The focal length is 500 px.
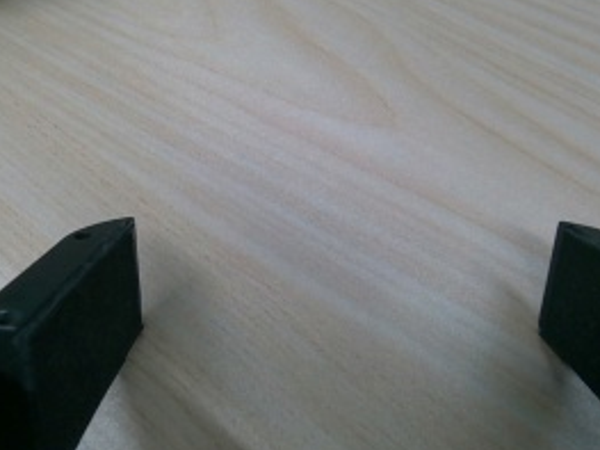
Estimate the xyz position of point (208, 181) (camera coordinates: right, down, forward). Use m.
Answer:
(-0.022, -0.010, 0.117)

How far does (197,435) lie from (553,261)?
0.230ft

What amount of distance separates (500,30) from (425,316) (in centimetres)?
9.0

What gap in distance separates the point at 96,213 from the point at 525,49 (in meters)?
0.12

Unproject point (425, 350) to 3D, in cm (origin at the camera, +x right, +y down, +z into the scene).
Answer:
(2.5, 2.5, 10.0)

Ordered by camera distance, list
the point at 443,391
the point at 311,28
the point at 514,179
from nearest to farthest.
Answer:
1. the point at 443,391
2. the point at 514,179
3. the point at 311,28

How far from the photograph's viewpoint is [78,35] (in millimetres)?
139

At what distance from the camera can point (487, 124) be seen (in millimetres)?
126

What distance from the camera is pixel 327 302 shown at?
0.341ft

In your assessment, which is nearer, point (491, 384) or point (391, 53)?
point (491, 384)

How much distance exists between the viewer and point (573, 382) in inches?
3.84

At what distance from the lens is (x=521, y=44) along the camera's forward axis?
139 mm

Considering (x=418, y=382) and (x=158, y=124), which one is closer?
(x=418, y=382)

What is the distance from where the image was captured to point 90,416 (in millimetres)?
70

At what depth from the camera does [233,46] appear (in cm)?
13.7

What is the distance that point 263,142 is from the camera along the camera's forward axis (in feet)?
0.40

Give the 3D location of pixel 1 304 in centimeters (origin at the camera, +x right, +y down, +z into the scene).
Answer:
(-3.6, 1.0, 5.9)

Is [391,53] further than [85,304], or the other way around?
[391,53]

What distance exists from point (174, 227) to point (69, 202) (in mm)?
26

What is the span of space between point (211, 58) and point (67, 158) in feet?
0.15

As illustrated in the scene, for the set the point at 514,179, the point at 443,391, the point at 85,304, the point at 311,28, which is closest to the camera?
the point at 85,304

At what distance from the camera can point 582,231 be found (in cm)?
8.1

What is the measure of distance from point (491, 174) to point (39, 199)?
0.11m
